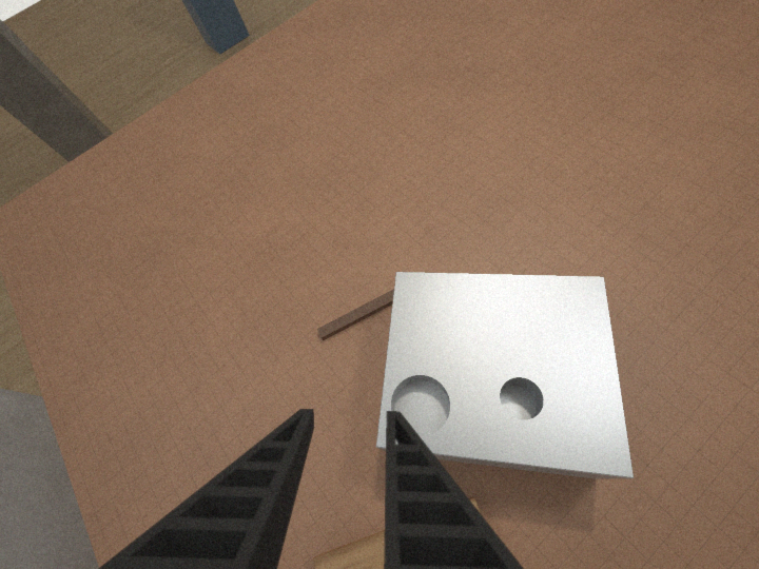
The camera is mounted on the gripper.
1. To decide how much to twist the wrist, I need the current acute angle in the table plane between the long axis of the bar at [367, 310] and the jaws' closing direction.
27 deg
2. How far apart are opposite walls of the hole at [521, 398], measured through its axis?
2.2 centimetres
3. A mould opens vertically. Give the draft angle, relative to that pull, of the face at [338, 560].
90 deg
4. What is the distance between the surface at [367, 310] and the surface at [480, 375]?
11.3 centimetres
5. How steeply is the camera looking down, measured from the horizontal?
61 deg
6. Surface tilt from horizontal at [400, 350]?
0 deg
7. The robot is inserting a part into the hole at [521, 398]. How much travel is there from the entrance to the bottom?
2.1 centimetres
